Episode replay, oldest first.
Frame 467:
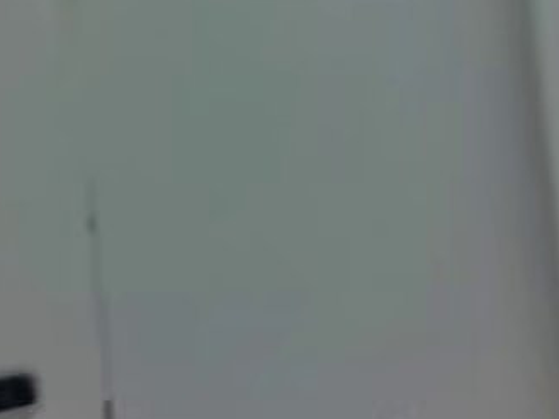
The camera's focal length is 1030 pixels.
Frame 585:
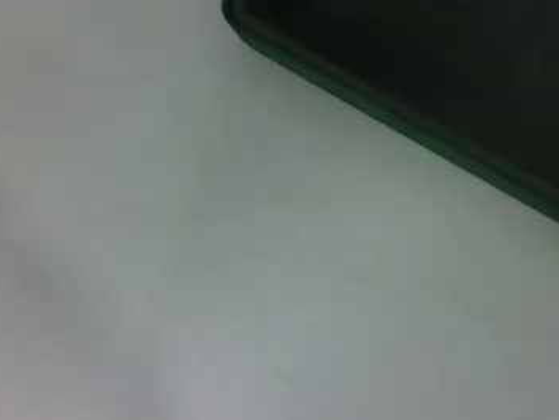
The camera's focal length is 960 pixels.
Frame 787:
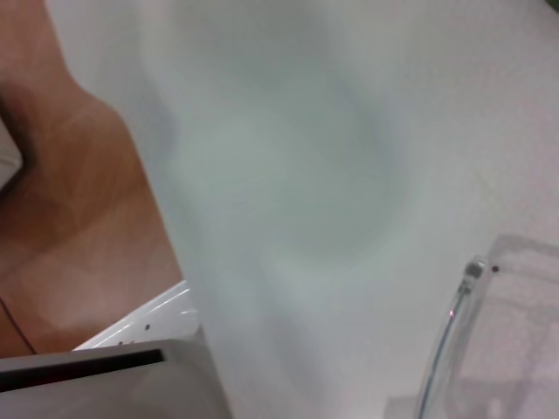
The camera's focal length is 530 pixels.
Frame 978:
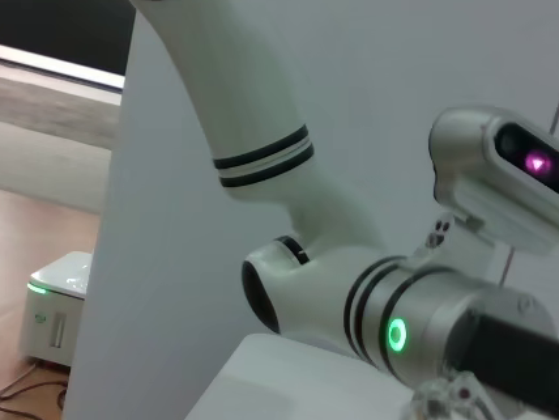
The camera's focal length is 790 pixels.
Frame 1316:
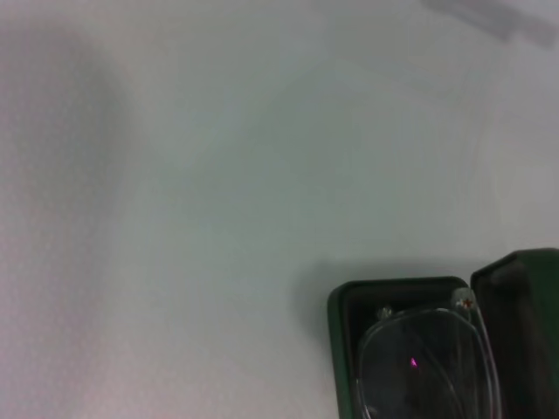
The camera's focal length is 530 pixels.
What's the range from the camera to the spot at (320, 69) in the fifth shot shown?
about 28.5 cm
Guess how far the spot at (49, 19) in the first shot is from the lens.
about 74.5 cm
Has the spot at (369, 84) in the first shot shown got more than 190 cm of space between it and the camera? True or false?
false
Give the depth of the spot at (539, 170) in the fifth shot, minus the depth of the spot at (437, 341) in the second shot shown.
6.3 cm
